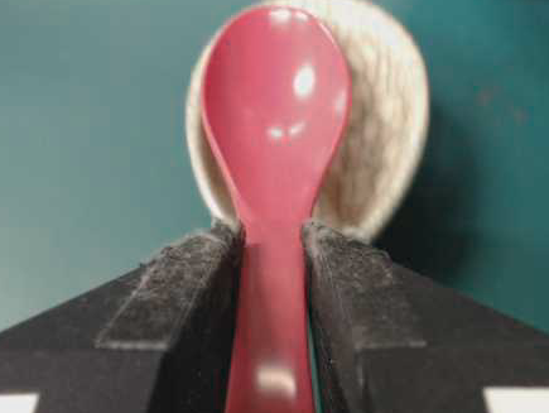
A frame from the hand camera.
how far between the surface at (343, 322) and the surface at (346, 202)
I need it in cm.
Estimated: 10.0 centimetres.
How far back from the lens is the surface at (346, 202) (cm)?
Estimated at 20.1 centimetres.
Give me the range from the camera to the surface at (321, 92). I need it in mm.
It's roughly 182 millimetres from the lens.
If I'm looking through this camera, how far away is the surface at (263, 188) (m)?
Roughly 0.165 metres.
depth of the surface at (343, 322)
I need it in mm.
Roughly 104 millimetres from the viewpoint.
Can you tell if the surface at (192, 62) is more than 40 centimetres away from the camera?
No.
